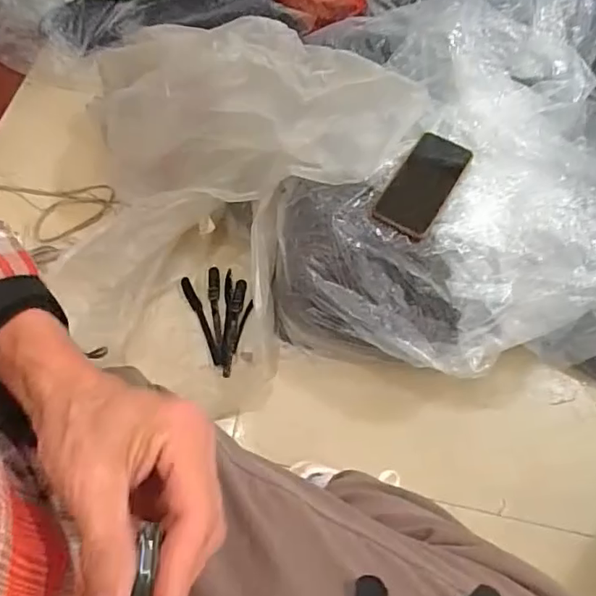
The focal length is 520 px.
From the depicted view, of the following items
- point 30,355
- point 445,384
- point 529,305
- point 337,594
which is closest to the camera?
point 30,355

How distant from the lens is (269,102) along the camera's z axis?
648 millimetres

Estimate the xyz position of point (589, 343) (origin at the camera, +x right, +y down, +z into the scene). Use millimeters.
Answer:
(350, 51, 656)

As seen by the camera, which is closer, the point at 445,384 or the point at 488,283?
the point at 488,283

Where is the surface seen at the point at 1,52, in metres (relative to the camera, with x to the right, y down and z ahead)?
(-0.570, -0.473, 0.941)

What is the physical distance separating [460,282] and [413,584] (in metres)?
0.410

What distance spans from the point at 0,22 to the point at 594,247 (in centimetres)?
106.3

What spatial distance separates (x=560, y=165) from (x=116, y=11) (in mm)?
852

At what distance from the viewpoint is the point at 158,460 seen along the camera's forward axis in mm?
229

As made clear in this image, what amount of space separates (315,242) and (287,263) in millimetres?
53

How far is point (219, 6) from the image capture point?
96.7 cm

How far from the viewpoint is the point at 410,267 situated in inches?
26.21

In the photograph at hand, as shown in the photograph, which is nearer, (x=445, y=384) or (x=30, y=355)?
(x=30, y=355)

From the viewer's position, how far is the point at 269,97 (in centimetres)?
64.5

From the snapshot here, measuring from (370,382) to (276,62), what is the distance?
45.7cm

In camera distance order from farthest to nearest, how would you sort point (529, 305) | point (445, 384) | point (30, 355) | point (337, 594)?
1. point (445, 384)
2. point (529, 305)
3. point (337, 594)
4. point (30, 355)

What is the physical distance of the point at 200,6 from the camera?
98.0 centimetres

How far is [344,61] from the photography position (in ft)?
2.102

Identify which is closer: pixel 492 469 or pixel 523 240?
pixel 523 240

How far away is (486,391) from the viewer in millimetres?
771

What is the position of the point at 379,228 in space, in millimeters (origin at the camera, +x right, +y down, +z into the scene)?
(104, -93, 675)

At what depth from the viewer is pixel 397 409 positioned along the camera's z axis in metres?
0.769

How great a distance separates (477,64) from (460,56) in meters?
0.026
